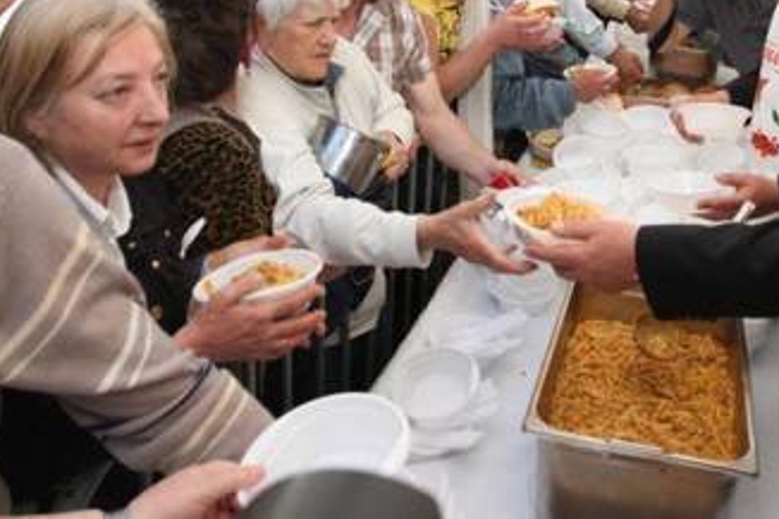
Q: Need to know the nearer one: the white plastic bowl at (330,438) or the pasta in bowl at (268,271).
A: The white plastic bowl
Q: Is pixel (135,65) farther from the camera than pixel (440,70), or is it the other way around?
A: Pixel (440,70)
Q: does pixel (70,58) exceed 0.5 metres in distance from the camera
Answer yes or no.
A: Yes
